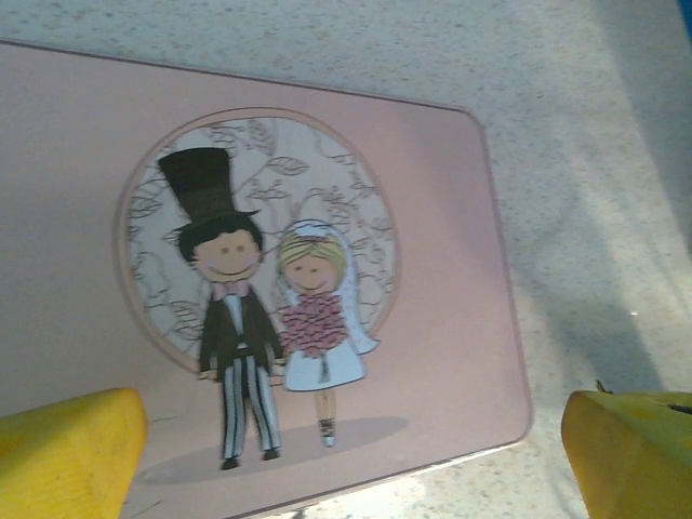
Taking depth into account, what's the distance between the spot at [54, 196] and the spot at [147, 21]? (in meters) about 0.171 meters
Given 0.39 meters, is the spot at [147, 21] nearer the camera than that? yep
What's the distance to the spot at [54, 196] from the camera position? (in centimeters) about 14.3 centimeters
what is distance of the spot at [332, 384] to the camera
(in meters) about 0.171 meters
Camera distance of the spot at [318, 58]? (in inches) about 11.9 inches
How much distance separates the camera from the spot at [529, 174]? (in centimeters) about 36.8 centimeters
